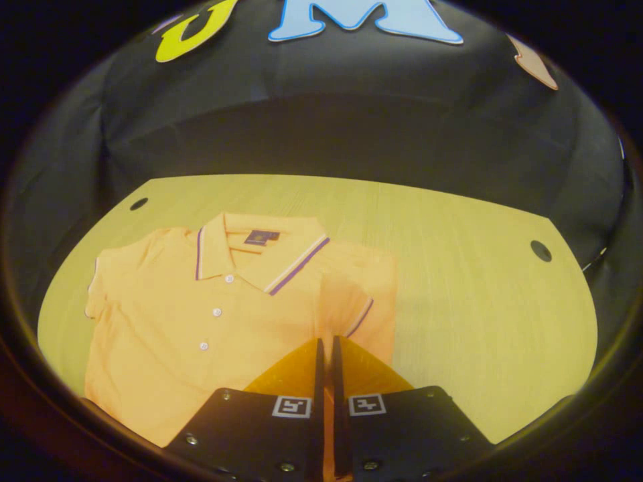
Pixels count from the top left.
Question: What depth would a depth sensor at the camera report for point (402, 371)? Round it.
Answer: about 13 cm

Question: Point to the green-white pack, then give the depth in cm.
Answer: This image doesn't seem to have a green-white pack in it.

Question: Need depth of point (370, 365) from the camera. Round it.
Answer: about 10 cm

